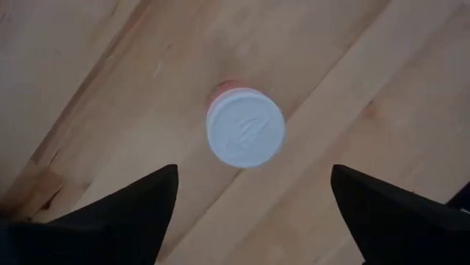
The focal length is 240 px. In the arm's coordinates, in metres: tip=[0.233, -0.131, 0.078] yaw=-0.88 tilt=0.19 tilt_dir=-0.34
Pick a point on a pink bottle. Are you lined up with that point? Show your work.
Pink bottle: at (244, 126)
Spot straight below the gripper: (251, 163)
Error right in the picture ≈ -0.003 m
Error up in the picture ≈ 0.020 m
Picture right, in the arm's axes = (cos(yaw), sin(yaw)) = (cos(-0.88), sin(-0.88)) = (0.637, -0.771)
Picture up, in the arm's axes = (-sin(yaw), cos(yaw)) = (0.771, 0.637)
Move = error right × picture right + error up × picture up = -0.003 × (0.637, -0.771) + 0.020 × (0.771, 0.637) = (0.014, 0.015) m
Target = tip + move = (0.233, -0.131) + (0.014, 0.015) = (0.247, -0.116) m
Distance to move = √(0.014² + 0.015²) = 0.021 m
Lined up (within 0.02 m)? 0.021 ≥ 0.02, so no
